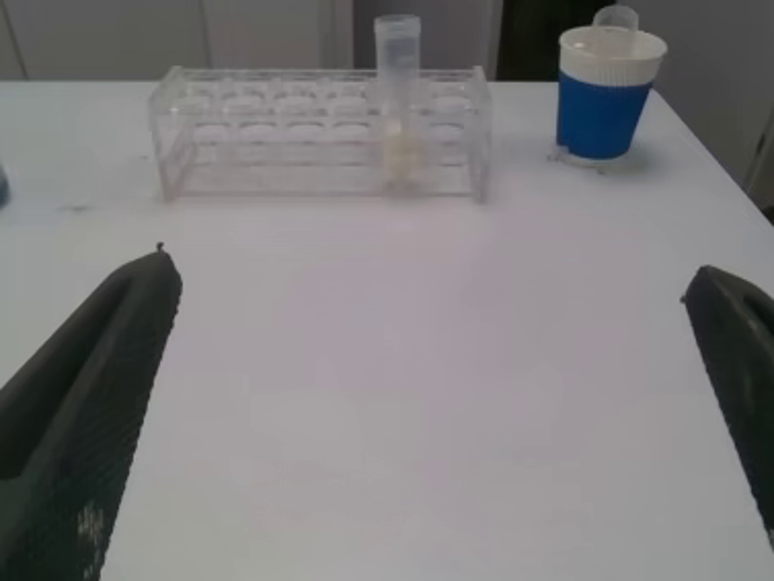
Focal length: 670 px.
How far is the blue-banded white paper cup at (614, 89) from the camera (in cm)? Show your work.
Actual size ≈ 6.8 cm
Endpoints: (560, 69), (644, 100)
Apparent size = √((644 − 560)² + (100 − 69)²) = 90 px
Depth = focal length × actual size ÷ apparent size = 670 × 6.8 ÷ 90 = 50.6 cm
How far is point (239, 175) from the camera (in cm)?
50.7
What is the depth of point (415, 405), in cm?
33.5
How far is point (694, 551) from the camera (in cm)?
27.3
